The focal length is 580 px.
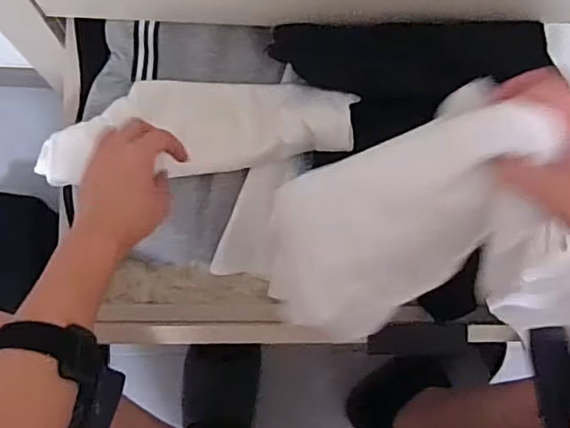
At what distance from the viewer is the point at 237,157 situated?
1.999 feet

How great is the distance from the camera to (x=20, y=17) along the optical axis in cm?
58.6

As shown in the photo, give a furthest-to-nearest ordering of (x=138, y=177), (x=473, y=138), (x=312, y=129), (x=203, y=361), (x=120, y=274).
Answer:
(x=203, y=361) → (x=120, y=274) → (x=312, y=129) → (x=138, y=177) → (x=473, y=138)

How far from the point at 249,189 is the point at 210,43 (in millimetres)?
162

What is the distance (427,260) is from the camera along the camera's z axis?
0.48 m

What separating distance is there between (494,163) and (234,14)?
0.34 metres

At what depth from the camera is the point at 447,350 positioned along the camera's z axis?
0.76 metres

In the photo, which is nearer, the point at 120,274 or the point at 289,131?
the point at 289,131

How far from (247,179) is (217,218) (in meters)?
0.05

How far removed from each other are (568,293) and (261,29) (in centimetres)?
41.4

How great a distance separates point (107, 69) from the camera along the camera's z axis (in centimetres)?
59.8

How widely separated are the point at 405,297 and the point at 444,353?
0.946ft

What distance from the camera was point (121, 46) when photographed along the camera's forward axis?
0.60 metres

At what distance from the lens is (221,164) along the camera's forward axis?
607mm

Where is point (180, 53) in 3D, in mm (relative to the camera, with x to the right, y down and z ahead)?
(-110, -170, 614)

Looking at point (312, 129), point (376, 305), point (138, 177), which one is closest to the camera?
point (138, 177)

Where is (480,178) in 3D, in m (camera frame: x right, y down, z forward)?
(0.131, -0.023, 0.387)

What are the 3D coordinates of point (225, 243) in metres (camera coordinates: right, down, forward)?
(-0.065, 0.032, 0.626)

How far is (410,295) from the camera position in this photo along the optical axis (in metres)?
0.52

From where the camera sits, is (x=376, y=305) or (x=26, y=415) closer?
(x=26, y=415)

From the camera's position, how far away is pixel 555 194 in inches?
14.14

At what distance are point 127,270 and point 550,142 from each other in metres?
0.47

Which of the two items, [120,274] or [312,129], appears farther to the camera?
[120,274]
